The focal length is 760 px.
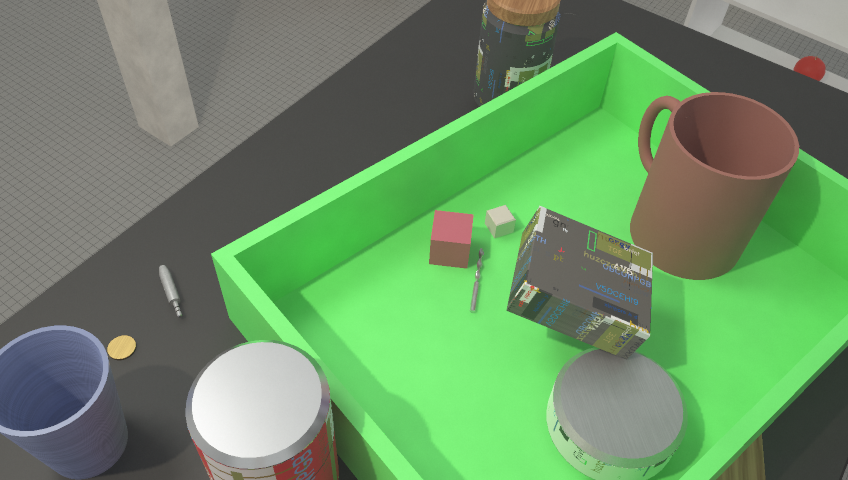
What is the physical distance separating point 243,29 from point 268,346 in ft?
6.669

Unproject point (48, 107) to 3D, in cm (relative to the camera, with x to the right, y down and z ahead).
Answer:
(-99.4, -35.1, 202.5)

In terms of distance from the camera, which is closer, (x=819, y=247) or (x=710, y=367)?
(x=710, y=367)

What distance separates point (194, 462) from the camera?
48.5cm

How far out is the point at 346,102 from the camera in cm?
70.9

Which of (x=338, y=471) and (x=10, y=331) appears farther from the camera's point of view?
(x=10, y=331)

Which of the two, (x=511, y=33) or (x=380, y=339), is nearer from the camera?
(x=380, y=339)

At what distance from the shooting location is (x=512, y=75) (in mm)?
657

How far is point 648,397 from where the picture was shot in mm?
484

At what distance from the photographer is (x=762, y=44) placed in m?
1.908

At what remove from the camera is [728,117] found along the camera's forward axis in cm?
57.2

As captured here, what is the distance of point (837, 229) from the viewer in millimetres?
579

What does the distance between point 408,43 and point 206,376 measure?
46.7cm

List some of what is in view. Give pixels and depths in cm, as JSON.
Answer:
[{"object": "mug", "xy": [702, 199], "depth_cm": 52.8}]

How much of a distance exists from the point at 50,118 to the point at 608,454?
1.937m

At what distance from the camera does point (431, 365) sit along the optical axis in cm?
53.3

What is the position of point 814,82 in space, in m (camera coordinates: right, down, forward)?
(0.386, -0.156, 0.756)

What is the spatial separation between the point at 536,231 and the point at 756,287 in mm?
203
